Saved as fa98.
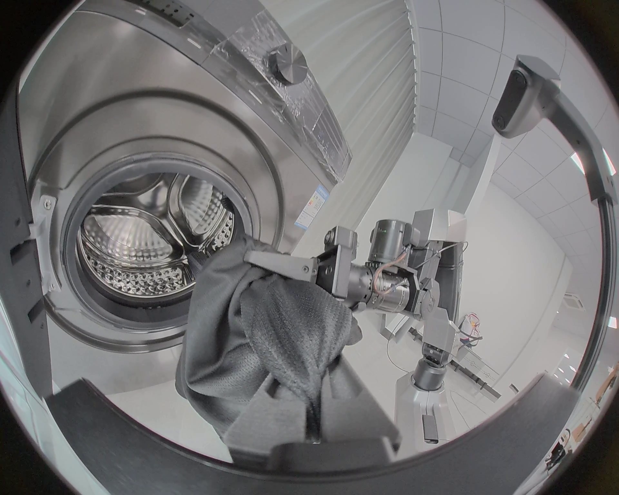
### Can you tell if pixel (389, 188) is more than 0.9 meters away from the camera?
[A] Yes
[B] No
[A] Yes

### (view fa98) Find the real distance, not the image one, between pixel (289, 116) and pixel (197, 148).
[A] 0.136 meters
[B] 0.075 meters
[A] 0.136 meters

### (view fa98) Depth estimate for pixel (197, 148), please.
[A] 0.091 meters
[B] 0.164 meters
[B] 0.164 meters

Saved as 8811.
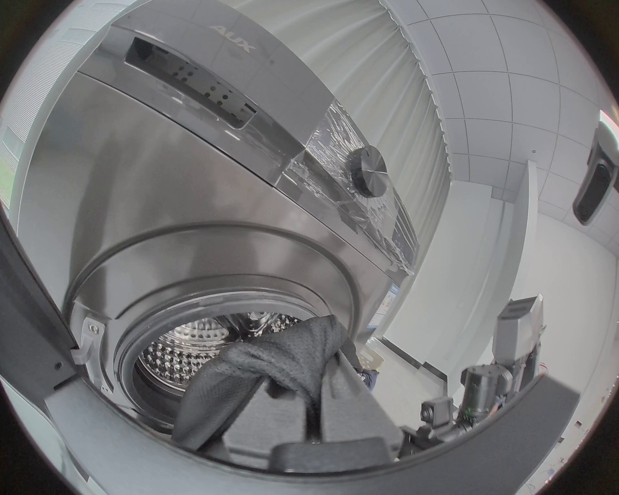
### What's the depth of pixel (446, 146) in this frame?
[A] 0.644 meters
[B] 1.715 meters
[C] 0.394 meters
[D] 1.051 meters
[B] 1.715 meters

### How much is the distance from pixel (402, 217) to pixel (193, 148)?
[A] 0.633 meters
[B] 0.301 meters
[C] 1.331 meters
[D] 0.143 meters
[B] 0.301 meters

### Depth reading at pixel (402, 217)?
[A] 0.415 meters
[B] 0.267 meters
[B] 0.267 meters

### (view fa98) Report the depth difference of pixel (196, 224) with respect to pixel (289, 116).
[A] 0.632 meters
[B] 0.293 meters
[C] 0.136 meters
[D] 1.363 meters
[B] 0.293 meters

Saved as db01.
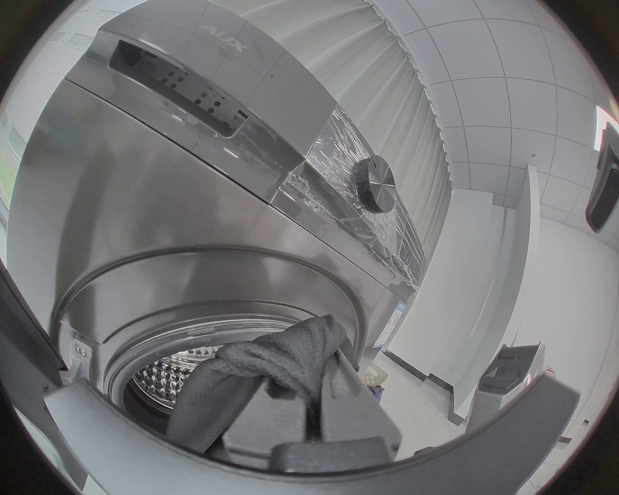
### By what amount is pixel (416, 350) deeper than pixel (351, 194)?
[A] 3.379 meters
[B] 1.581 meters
[B] 1.581 meters

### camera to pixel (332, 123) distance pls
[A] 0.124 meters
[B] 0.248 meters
[A] 0.124 meters

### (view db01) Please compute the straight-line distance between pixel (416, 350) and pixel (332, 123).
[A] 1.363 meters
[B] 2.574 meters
[B] 2.574 meters

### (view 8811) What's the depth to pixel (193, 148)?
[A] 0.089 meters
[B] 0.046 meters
[A] 0.089 meters

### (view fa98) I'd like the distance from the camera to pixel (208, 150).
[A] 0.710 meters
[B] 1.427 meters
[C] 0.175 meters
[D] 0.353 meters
[C] 0.175 meters

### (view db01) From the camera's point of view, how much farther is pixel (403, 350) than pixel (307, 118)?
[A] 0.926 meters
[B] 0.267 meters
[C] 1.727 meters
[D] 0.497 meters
[C] 1.727 meters

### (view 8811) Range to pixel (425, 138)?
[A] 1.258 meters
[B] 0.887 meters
[A] 1.258 meters

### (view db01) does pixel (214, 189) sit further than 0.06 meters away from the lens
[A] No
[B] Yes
[B] Yes

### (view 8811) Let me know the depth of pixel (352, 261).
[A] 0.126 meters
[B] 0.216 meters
[B] 0.216 meters

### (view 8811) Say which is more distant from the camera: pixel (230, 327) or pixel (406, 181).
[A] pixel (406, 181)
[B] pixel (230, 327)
[A] pixel (406, 181)

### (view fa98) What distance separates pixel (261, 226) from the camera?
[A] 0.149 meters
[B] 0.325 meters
[B] 0.325 meters

